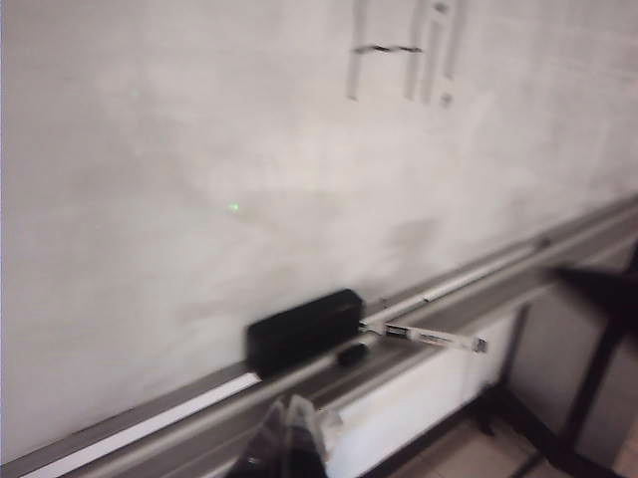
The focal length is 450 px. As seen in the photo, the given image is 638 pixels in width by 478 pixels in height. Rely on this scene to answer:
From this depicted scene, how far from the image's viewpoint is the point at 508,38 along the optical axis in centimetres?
46.6

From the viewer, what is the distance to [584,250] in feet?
2.412

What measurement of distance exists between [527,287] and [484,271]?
60 millimetres

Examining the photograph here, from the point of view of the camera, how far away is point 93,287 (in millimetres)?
320

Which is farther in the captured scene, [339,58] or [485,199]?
[485,199]

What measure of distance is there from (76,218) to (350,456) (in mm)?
1148

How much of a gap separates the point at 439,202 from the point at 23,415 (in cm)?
43.5

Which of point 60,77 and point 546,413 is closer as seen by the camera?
point 60,77

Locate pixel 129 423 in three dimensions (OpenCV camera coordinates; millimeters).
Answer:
(-167, 155, 383)

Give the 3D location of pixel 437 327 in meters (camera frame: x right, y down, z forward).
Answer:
(0.130, 0.104, 0.539)

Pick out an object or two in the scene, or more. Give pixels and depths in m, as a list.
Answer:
- ledge [150,427]: 0.391 m
- marker [432,337]: 0.505 m
- eraser [304,331]: 0.445 m
- whiteboard [199,150]: 0.323 m

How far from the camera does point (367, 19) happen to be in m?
0.358

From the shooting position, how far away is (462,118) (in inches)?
18.92

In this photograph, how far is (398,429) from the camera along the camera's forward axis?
4.463 ft

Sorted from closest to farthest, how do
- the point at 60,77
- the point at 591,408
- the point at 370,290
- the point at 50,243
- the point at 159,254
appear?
the point at 60,77 → the point at 50,243 → the point at 159,254 → the point at 370,290 → the point at 591,408

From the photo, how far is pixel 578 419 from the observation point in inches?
56.74

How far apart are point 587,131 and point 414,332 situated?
410 mm

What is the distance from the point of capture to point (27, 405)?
1.071 ft
